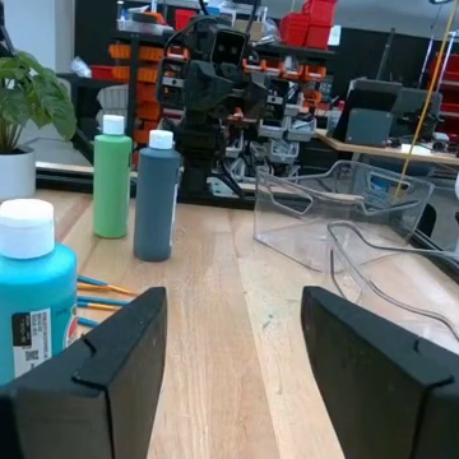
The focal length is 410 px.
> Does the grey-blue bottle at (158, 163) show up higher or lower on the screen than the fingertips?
higher
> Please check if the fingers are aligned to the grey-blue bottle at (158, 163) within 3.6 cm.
no
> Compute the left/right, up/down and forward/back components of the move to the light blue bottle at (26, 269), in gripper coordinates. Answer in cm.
9.1 cm to the left, 3.0 cm down and 8.1 cm forward
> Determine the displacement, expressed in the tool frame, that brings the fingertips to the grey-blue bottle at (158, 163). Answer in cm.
5.2 cm to the left, 3.9 cm down and 37.7 cm forward
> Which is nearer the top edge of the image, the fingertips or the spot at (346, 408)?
the fingertips
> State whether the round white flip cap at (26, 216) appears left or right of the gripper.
left
